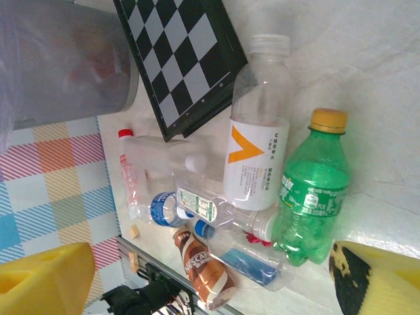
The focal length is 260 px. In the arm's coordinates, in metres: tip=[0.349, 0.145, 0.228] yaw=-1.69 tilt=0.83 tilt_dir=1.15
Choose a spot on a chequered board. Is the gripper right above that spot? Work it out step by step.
Chequered board: at (178, 59)
Going straight down, the gripper lands at: (380, 156)
Error right in the image ≈ -0.247 m
Error up in the image ≈ 0.107 m
Image right, in the arm's axes = (cos(yaw), sin(yaw)) = (cos(-1.69), sin(-1.69)) = (-0.119, -0.993)
Image up, in the arm's axes = (-sin(yaw), cos(yaw)) = (0.993, -0.119)
Move = error right × image right + error up × image up = -0.247 × (-0.119, -0.993) + 0.107 × (0.993, -0.119) = (0.136, 0.233) m
New position = tip + move = (0.349, 0.145) + (0.136, 0.233) = (0.485, 0.378) m
Length of the move = √(0.136² + 0.233²) = 0.270 m
Lined up (within 0.02 m)? 0.270 ≥ 0.02, so no
